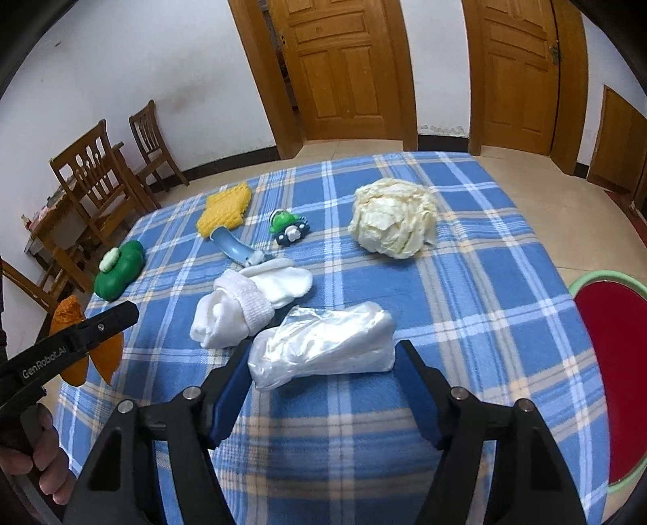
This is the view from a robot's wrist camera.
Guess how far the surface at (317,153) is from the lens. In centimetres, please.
Depth: 161.9 cm.

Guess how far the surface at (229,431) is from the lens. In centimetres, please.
Depth: 7.0 cm.

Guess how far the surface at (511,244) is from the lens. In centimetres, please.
Depth: 16.0 cm.

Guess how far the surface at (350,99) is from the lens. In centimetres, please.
Depth: 142.3 cm.

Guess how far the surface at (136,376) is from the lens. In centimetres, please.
Depth: 15.8 cm.

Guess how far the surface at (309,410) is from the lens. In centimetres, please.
Depth: 12.4 cm.

